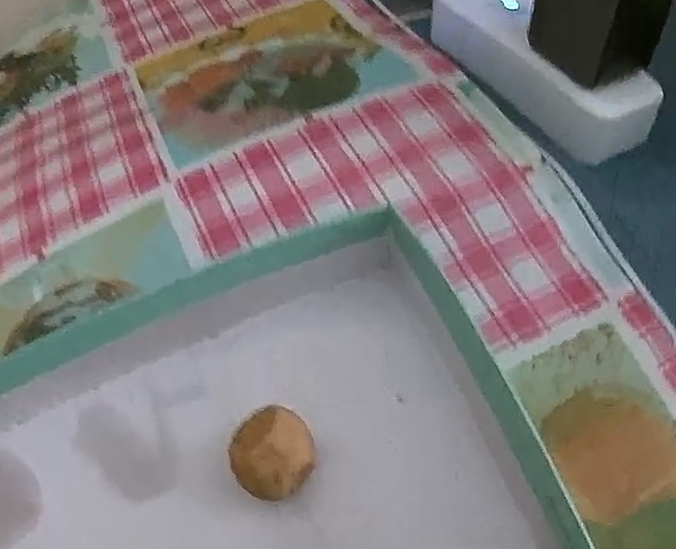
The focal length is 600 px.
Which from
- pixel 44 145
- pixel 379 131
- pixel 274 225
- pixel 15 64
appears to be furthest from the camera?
pixel 15 64

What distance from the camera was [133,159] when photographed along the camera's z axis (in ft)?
0.814

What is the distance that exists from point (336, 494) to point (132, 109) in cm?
21.0

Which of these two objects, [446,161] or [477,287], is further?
[446,161]

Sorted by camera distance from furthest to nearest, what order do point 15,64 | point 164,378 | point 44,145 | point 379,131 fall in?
1. point 15,64
2. point 44,145
3. point 379,131
4. point 164,378

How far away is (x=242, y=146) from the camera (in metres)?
0.242

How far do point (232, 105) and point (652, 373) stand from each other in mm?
203

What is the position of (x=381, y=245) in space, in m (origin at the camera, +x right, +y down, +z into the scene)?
(0.014, -0.010, 0.199)

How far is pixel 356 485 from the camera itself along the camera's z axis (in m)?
0.167

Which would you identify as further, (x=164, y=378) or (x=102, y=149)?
(x=102, y=149)

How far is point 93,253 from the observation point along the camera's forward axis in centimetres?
22.2

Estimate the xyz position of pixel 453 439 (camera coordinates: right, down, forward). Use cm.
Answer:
(3.5, 4.9, 17.3)

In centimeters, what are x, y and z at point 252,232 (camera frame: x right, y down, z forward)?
(-3.1, -1.6, 22.0)

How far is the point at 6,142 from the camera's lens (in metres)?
0.287

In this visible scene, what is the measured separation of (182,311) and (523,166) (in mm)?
138

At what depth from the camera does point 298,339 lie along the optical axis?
196mm

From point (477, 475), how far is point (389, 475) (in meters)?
0.026

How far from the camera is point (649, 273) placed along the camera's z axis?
0.672ft

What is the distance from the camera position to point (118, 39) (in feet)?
1.072

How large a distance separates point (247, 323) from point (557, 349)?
10.4cm

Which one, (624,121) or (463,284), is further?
(624,121)

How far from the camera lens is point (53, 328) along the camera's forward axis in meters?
0.208

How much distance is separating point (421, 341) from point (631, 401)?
0.239 feet
